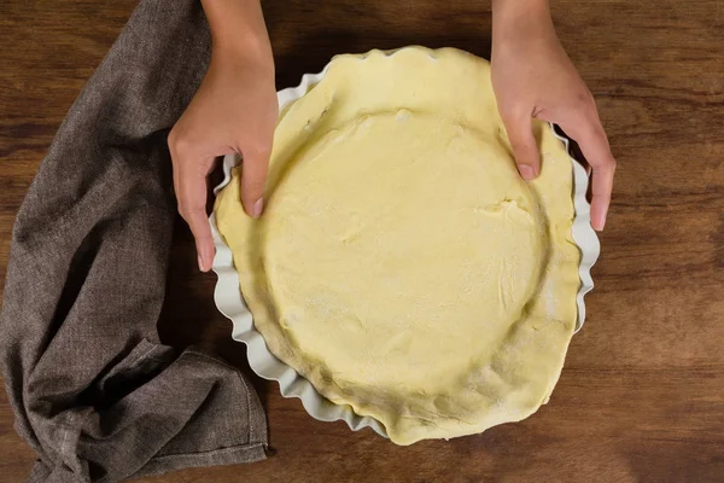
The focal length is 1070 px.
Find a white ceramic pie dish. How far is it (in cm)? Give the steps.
Location: (296, 380)
Edges: (234, 326), (589, 221)
Apparent size = sqrt((589 - 234)^2 + (326 - 221)^2) = 370 px
True size ≈ 27.1 cm
Depth = focal length * true size / apparent size = 1070 * 27.1 / 370 = 78.4 cm
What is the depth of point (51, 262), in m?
0.795
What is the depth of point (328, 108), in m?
0.811
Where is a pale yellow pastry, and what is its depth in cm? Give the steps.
Location: (410, 246)
Edges: (338, 58), (479, 431)
Apparent size = sqrt((479 - 338)^2 + (431 - 58)^2) = 399 px
True size ≈ 30.0 cm
Depth = focal length * true size / apparent size = 1070 * 30.0 / 399 = 80.5 cm
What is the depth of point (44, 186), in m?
0.790
